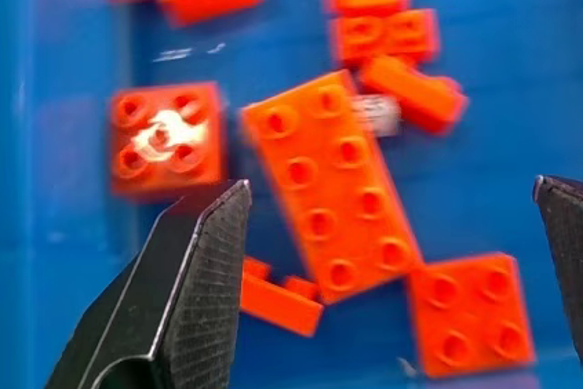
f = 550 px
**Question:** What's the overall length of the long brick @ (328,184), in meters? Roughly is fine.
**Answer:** 0.06 m

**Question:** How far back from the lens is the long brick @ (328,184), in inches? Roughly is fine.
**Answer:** 6 in

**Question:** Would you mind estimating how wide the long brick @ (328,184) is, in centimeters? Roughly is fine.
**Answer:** 3 cm

